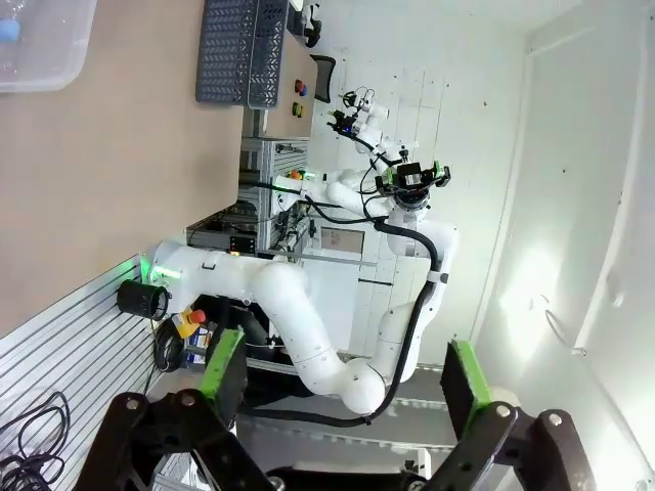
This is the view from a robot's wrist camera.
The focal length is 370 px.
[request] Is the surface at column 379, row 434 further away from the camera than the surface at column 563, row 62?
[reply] Yes.
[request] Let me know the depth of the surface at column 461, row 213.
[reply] 3.13 meters.
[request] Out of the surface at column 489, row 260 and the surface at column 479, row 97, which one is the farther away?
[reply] The surface at column 489, row 260.
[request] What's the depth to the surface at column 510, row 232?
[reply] 3.17 meters.
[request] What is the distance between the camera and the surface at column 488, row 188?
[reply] 3.03 meters.
